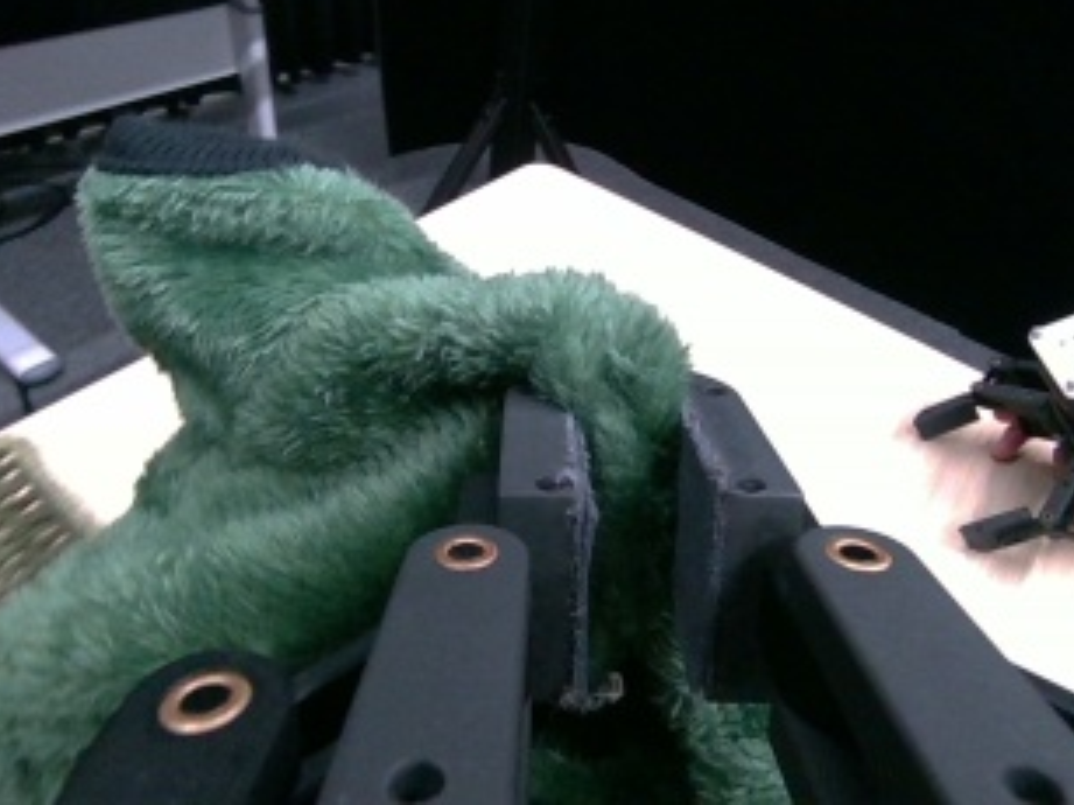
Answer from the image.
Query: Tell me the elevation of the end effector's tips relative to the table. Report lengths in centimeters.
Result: About 27.8 cm.
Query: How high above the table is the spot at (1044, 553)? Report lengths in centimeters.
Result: About 0.0 cm.
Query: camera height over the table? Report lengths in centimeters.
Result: About 36.0 cm.
